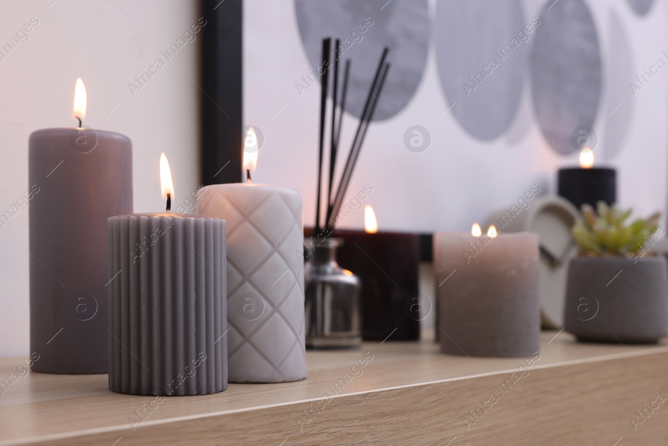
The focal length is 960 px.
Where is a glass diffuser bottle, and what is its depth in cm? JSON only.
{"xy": [330, 302], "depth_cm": 80.6}
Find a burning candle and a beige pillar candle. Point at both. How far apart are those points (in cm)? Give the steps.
Burning candle: pixel (73, 238), depth ≈ 62.8 cm
Beige pillar candle: pixel (488, 293), depth ≈ 76.1 cm
Difference in the image plane ≈ 29.6 cm
Depth difference = 76.1 - 62.8 = 13.3 cm
Total distance = √(difference in the image plane² + depth difference²) = √(29.6² + 13.3²) = 32.5 cm
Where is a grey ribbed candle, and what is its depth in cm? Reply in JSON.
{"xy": [167, 304], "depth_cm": 55.2}
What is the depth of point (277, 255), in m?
0.611
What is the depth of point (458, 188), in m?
1.067
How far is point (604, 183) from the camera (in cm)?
116.0
